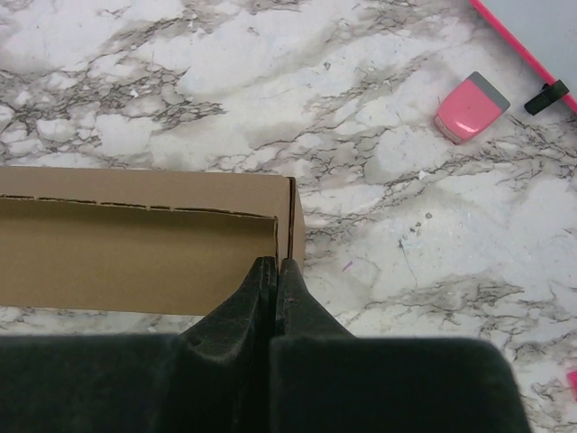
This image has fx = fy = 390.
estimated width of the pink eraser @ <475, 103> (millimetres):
56
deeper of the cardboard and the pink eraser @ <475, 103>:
pink eraser
